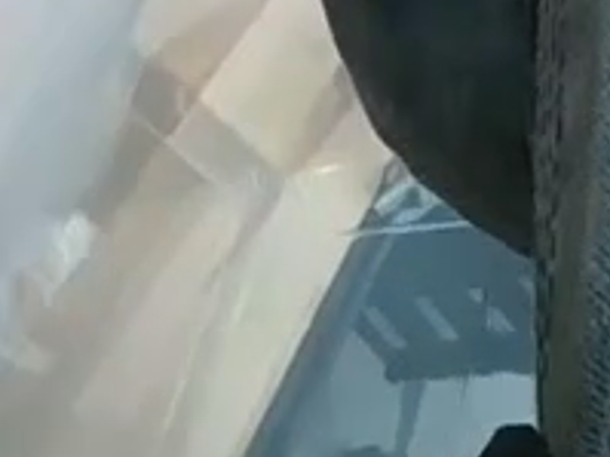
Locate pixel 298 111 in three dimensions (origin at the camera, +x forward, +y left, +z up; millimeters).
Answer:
(470, 0, 53)

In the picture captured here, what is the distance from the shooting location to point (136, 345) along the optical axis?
377 mm

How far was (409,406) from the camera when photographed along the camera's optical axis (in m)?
0.50

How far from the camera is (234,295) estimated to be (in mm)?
420

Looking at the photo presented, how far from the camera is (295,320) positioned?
44.7cm

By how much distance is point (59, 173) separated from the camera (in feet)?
1.19

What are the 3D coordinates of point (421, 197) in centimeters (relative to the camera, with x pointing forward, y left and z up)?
(54.1, -6.5, 1.7)

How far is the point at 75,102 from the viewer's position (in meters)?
0.37

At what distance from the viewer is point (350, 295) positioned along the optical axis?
48.1cm

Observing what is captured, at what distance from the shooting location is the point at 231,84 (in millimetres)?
437

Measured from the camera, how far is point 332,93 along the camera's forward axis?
1.614 ft

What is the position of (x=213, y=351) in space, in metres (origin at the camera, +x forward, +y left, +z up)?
(0.407, 0.035, -0.049)
